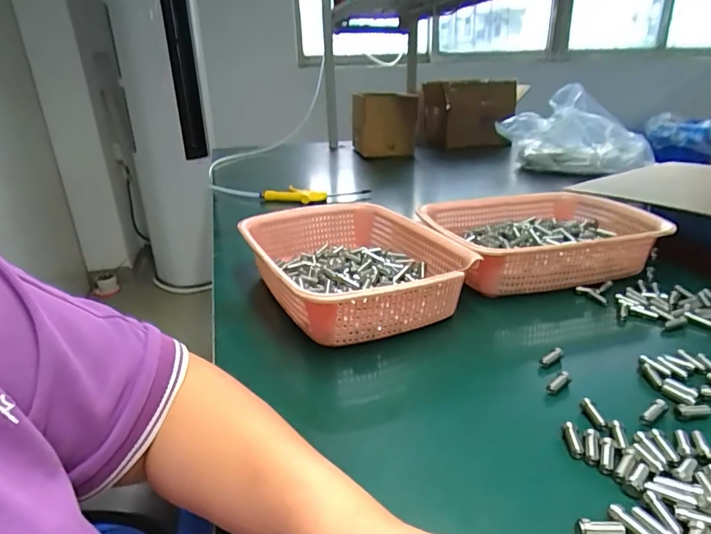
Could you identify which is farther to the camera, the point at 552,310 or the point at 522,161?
the point at 522,161

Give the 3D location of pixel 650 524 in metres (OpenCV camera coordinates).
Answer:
(0.173, 0.151, 0.269)

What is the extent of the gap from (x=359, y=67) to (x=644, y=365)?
91.86 inches

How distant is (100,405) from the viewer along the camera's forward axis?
0.812 feet

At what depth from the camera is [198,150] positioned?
230.2 centimetres

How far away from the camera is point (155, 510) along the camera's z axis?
42.6 cm

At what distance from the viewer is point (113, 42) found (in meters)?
2.10

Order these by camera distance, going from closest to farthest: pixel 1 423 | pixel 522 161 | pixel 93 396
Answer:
pixel 1 423 < pixel 93 396 < pixel 522 161

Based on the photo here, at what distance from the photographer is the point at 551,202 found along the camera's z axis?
730mm

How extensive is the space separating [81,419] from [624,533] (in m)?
0.31

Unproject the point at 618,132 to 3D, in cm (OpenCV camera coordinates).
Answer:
(66.0, -33.9, 115.0)

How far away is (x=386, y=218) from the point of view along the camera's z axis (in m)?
0.67

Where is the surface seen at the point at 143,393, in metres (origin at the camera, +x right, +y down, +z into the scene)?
(-0.126, 0.075, 0.273)

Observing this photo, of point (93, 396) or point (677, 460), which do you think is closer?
point (93, 396)

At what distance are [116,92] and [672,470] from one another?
8.884 ft

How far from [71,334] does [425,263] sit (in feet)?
1.37

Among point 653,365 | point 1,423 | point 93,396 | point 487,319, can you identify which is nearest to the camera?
point 1,423

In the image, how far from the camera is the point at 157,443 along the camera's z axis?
0.927 ft

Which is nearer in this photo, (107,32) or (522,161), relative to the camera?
(522,161)

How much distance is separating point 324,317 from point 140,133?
215.0cm

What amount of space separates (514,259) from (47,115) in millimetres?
2411

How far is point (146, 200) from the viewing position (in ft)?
8.19

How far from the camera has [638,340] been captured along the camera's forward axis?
1.612 feet
